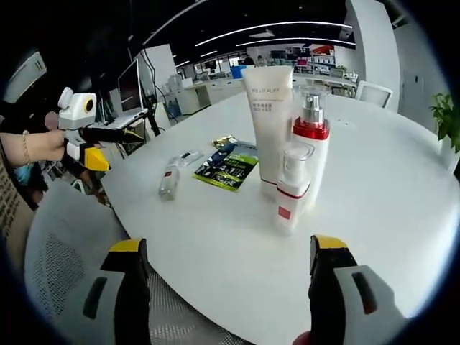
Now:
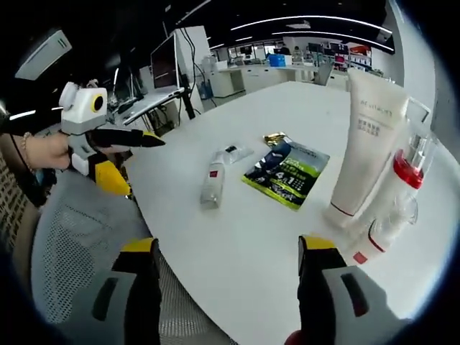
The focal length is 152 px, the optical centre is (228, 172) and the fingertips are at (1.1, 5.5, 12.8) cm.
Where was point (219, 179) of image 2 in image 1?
[173, 177]
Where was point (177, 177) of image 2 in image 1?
[143, 183]
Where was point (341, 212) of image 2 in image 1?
[270, 184]
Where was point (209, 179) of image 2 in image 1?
[164, 178]
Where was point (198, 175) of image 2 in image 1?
[159, 178]
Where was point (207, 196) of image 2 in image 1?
[161, 190]
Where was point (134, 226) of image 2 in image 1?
[113, 231]
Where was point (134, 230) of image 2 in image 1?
[112, 234]
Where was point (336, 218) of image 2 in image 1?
[271, 192]
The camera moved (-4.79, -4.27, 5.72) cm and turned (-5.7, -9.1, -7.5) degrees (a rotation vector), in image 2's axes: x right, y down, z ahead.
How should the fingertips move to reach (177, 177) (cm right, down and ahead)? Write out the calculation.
In image 1: (143, 183)
Lens distortion: significant, but it mostly cancels in the depth
With the camera's turn undone = (143, 183) rotated by (5.7, 9.1, 7.5) degrees = (173, 159)
Parallax in y = 159 − 177 = -18 px
Pixels from centre = 159 − 172 = -13 px
Depth = (focal length × move down − pixels from centre × move ahead) ÷ parallax = (152 × (-4.27) − (-13) × 5.72) ÷ (-18) = (-649.04 − (-74.36)) ÷ (-18) = -574.68 ÷ (-18) = 31.9 cm
Right of the camera ≈ -11.2 cm
Down from the camera ≈ 1.3 cm
From the fingertips = (right, down, depth) − fingertips = (-11.2, 1.3, 31.9) − (1.1, 5.5, 12.8) = (-12.3, -4.2, 19.1) cm
Would closing now pinch that exact spot? no
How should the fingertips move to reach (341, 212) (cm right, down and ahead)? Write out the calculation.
In image 1: (270, 184)
Lens distortion: too large to triangulate
Depth by eye ≈ 14.6 cm
Right of the camera ≈ 14.0 cm
Down from the camera ≈ 5.0 cm
From the fingertips = (right, down, depth) − fingertips = (14.0, 5.0, 14.6) − (1.1, 5.5, 12.8) = (12.9, -0.5, 1.8) cm
Would closing now pinch that exact spot? no
